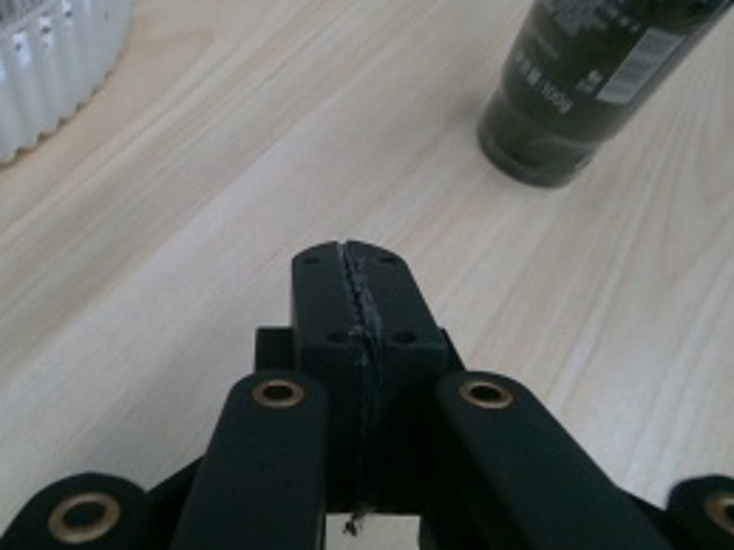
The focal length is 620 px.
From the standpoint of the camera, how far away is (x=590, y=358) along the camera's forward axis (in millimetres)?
177

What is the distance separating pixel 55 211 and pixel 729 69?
259mm

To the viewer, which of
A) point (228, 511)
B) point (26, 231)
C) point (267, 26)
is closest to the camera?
point (228, 511)

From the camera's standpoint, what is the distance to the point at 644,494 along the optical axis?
16.1 centimetres

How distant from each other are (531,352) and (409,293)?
0.089m

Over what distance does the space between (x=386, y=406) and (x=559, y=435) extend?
0.023m

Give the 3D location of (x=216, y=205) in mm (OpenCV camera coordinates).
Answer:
(-43, -20, 173)

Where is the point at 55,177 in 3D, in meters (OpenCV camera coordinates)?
(-0.089, -0.028, 0.165)

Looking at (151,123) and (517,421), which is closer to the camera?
(517,421)

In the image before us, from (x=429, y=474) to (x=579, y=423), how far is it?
0.318 feet

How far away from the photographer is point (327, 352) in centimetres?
8.0

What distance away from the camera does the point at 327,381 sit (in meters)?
0.081

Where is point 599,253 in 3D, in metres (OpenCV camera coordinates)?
(0.070, -0.007, 0.197)

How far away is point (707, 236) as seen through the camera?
0.211 meters

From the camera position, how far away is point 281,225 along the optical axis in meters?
0.175

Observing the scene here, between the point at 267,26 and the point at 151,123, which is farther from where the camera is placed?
the point at 267,26

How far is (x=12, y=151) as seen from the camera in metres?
0.157

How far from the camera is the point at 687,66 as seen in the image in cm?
25.7

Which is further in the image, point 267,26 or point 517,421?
point 267,26

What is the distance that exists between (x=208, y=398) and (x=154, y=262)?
0.040 metres

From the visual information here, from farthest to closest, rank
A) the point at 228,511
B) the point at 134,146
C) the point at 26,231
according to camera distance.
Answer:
the point at 134,146
the point at 26,231
the point at 228,511

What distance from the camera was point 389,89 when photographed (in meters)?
0.213

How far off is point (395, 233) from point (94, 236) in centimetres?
8.5
